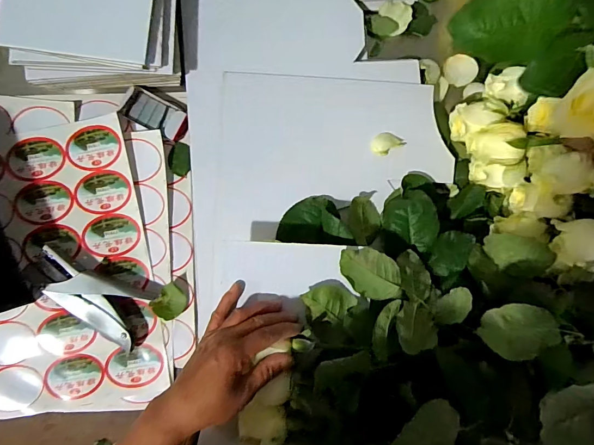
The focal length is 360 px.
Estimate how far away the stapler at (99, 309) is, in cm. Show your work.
Opposite edges: (42, 247), (155, 298)
Physical size ≈ 14.9 cm
Apparent size = √((155 − 42)² + (298 − 247)²) = 124 px
Depth = focal length × physical size ÷ apparent size = 360 × 14.9 ÷ 124 = 43.3 cm
